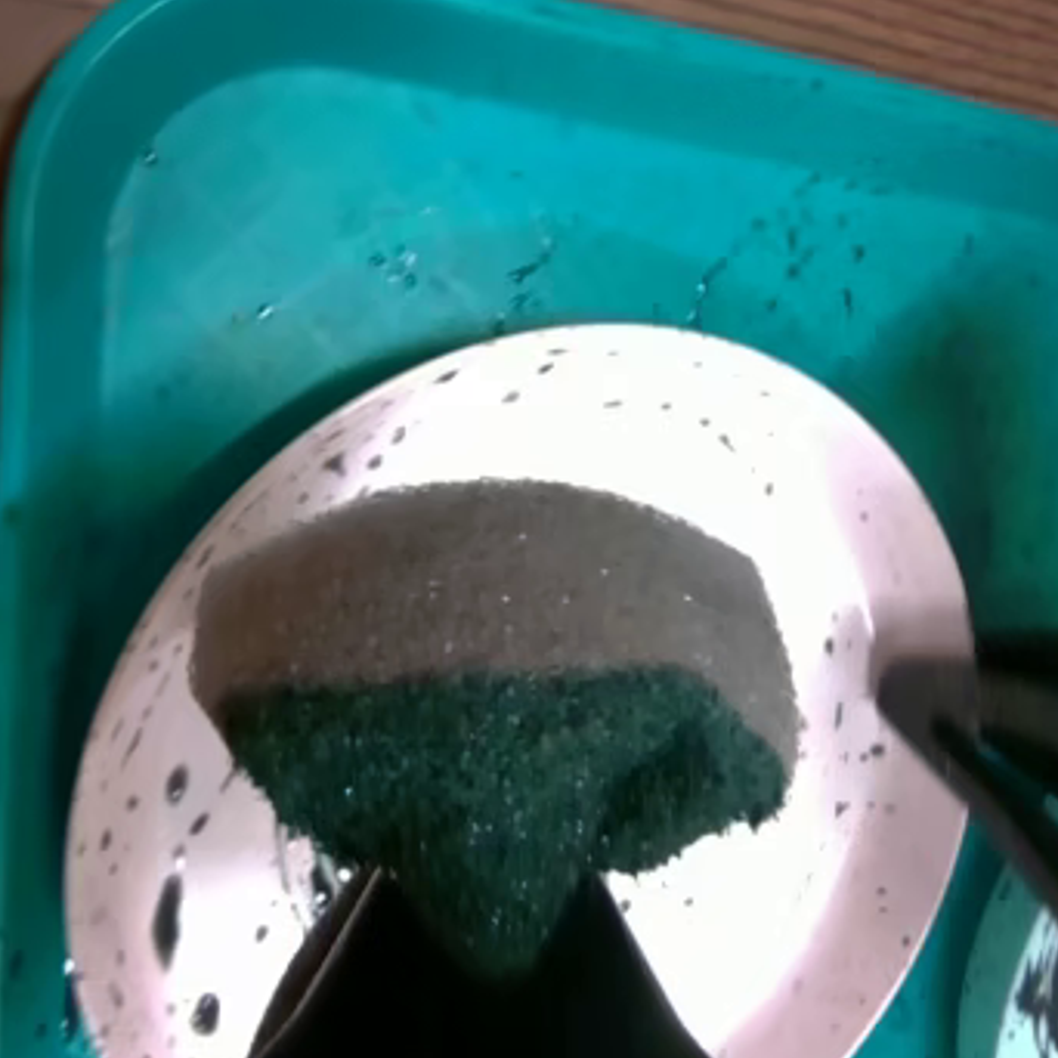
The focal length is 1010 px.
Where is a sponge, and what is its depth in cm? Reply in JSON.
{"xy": [490, 666], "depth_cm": 7.7}
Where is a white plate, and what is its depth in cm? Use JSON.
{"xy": [648, 412], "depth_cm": 19.5}
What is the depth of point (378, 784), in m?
0.073
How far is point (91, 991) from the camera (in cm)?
17.4
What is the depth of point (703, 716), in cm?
7.9
